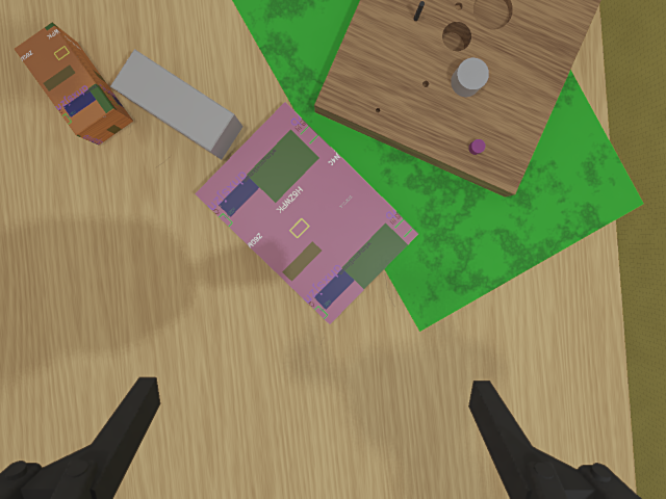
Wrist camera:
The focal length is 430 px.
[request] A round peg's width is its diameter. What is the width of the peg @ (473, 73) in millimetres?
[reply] 28
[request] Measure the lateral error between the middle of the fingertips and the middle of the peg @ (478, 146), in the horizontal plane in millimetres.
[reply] 198
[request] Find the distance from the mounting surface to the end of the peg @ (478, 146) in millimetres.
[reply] 9
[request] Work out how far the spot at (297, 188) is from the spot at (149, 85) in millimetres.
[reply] 154
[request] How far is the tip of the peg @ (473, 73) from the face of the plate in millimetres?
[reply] 19
